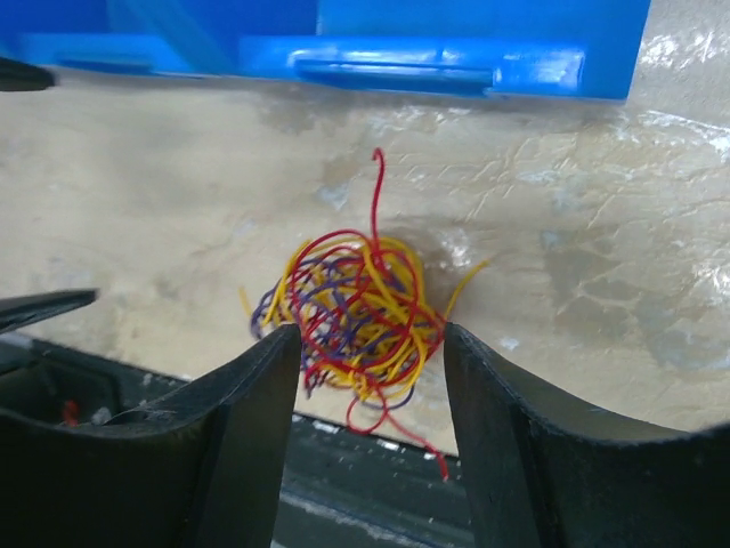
The depth of point column 211, row 486 is 69 millimetres.
The camera is separated from point column 75, row 364 by 399 millimetres.
Comparing point column 439, row 98 with point column 368, row 419, the object at greater depth is point column 368, row 419.
